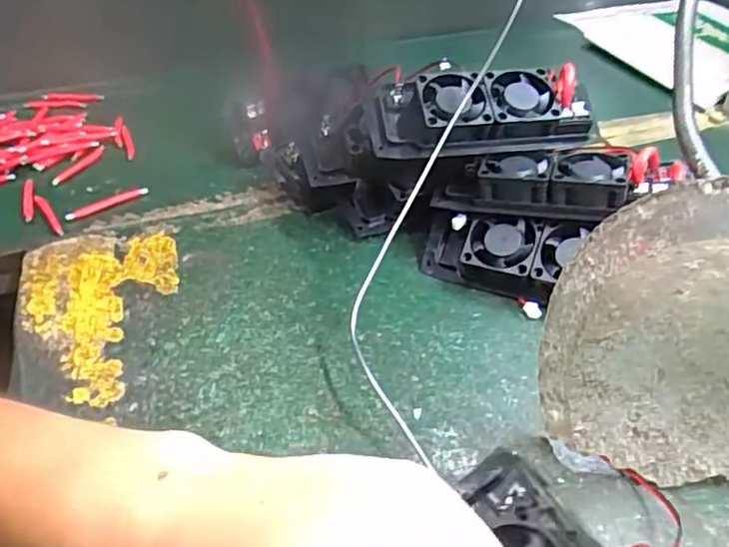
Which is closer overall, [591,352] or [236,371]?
[591,352]

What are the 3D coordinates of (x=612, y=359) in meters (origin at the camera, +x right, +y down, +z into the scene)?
(0.106, 0.037, 0.275)

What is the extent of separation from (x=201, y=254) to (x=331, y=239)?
8.6cm

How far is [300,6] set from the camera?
152.9cm

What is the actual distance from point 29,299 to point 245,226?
5.60 inches

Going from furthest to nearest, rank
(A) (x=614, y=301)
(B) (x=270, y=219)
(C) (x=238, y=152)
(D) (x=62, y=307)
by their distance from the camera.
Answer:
(C) (x=238, y=152), (B) (x=270, y=219), (D) (x=62, y=307), (A) (x=614, y=301)

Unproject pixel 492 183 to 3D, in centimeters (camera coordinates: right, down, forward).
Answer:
(7.5, -5.2, 37.3)

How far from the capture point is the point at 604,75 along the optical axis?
2.024 ft

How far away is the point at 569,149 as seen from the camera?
0.39m

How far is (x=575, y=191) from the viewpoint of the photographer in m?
0.36

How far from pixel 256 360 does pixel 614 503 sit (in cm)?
18.9

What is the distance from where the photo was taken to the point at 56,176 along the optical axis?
50.3 centimetres

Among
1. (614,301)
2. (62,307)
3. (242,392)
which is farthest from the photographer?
(62,307)

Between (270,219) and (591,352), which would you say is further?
(270,219)

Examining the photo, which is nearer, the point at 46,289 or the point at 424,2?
the point at 46,289

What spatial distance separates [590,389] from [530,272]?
0.10 metres

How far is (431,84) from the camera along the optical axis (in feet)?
1.24

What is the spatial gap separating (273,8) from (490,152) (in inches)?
51.69

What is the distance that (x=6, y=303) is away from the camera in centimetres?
49.1

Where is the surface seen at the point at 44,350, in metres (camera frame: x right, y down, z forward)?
(-0.178, 0.043, 0.356)

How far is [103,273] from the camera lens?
408mm

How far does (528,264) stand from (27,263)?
316mm

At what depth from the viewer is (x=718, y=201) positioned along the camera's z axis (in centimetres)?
18.8
